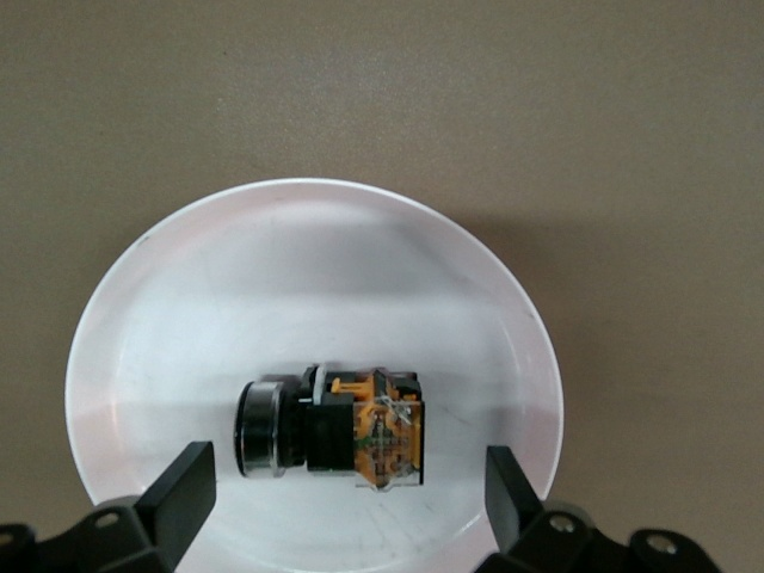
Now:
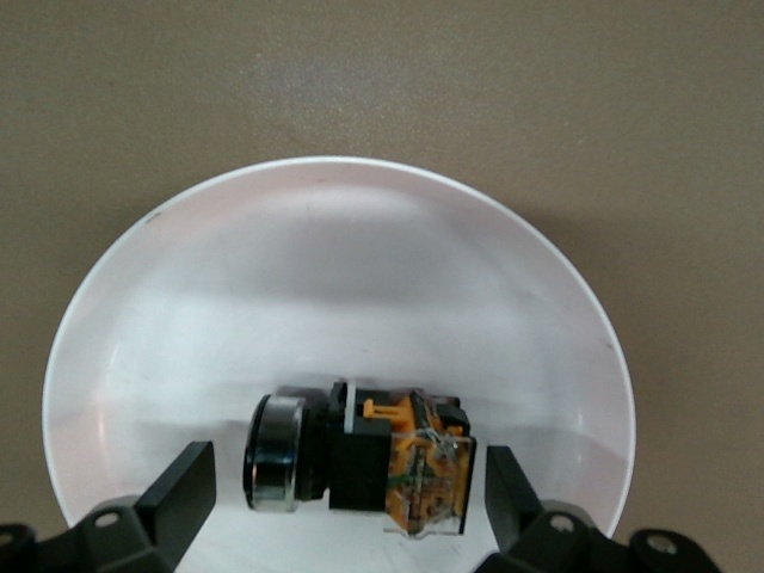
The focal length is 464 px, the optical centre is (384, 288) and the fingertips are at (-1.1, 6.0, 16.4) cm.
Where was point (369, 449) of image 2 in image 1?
[336, 418]
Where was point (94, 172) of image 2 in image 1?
[93, 207]
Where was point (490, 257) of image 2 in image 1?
[428, 251]
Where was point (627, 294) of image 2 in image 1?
[552, 273]
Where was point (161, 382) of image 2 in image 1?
[163, 380]
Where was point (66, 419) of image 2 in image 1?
[86, 419]
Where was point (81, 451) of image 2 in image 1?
[100, 446]
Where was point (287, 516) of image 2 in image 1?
[274, 480]
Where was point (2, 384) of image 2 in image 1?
[31, 396]
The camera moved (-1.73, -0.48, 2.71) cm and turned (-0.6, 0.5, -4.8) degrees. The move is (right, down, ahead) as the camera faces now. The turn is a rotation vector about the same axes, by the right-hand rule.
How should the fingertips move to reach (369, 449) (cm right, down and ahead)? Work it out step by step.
In image 1: (336, 418)
Lens distortion: small
Without the rotation = (336, 418) rotated by (0.6, -0.5, 4.8) degrees = (322, 408)
Shift in x = 322 − 369 = -47 px
Pixels from centre = 322 − 384 = -62 px
Depth = (focal length × move right − pixels from centre × move ahead) / shift = (464 × (-1.73) − (-62) × 2.71) / (-47) = (-802.72 − (-168.02)) / (-47) = -634.7 / (-47) = 13.5 cm
Right of the camera = (x − centre x) × depth / focal length = (369 − 384) × 13.5 / 464 = -0.4 cm
Down from the camera = (y − centre y) × depth / focal length = (449 − 288) × 13.5 / 464 = 4.7 cm
From the fingertips = (right, down, depth) − fingertips = (-0.4, 4.7, 13.5) − (-1.1, 6.0, 16.4) = (0.7, -1.3, -2.9) cm
Between the fingers? maybe
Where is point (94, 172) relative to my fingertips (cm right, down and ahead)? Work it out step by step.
In image 1: (93, 207)
Lens distortion: small
Without the rotation = (93, 207) rotated by (0.6, -0.5, 4.8) degrees = (95, 177)
Shift in y = 177 − 172 = 5 px, too small to triangulate
Depth ≈ 14.7 cm
Right of the camera = (x − centre x) × depth / focal length = (94 − 384) × 14.7 / 464 = -9.2 cm
Down from the camera = (y − centre y) × depth / focal length = (172 − 288) × 14.7 / 464 = -3.7 cm
From the fingertips = (right, down, depth) − fingertips = (-9.2, -3.7, 14.7) − (-1.1, 6.0, 16.4) = (-8.1, -9.7, -1.7) cm
Between the fingers? no
